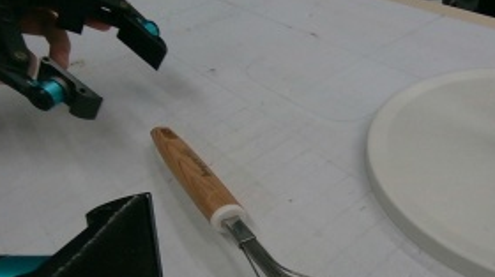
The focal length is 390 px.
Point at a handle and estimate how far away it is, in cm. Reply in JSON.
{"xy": [216, 203], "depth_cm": 20.7}
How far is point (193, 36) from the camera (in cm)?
43.5
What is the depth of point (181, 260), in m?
0.214
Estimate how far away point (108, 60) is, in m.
0.404
